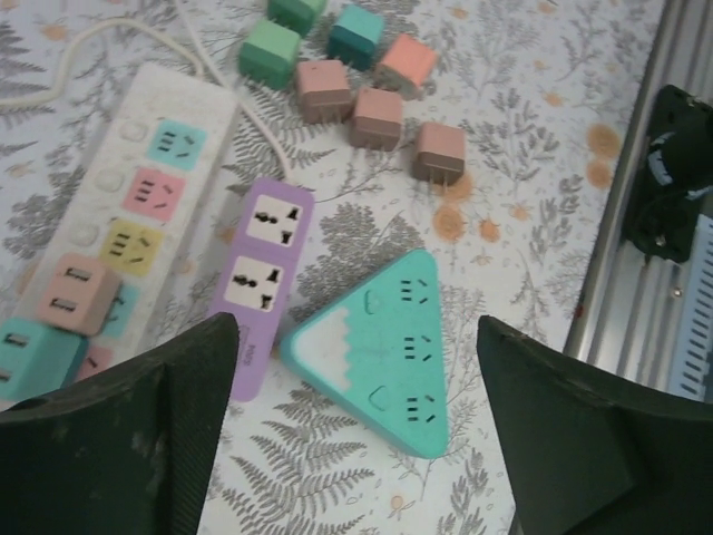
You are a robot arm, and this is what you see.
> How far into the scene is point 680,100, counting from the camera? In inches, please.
18.4 in
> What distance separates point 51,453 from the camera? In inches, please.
2.4 in
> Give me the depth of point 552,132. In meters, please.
0.433 m
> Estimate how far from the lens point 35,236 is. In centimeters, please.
31.2 cm
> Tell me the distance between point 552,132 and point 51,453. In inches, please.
18.6 in
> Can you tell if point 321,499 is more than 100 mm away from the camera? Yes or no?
yes
